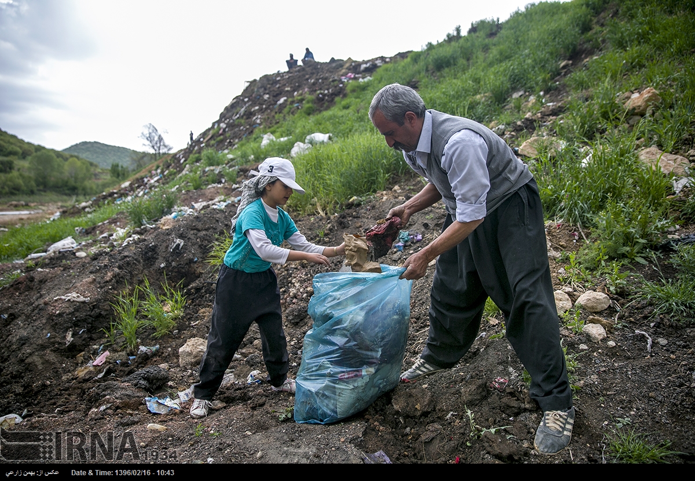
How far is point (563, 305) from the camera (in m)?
2.494
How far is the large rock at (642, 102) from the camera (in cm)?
390.8
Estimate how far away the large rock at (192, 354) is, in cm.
314.6
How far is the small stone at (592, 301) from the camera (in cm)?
240.4
